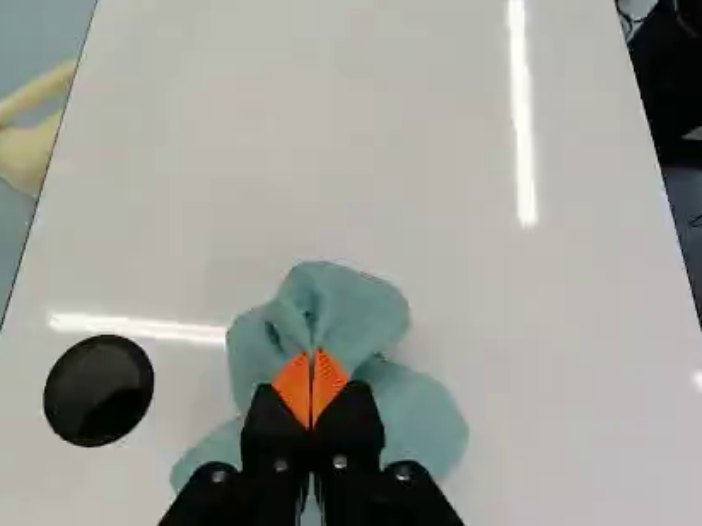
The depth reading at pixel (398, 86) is 0.448m.
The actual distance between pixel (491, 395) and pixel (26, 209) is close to 1.418m.
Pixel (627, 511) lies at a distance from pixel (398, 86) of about 0.424m.
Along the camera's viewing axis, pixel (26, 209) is 1.169m out.
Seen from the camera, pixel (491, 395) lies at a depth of 0.331m.
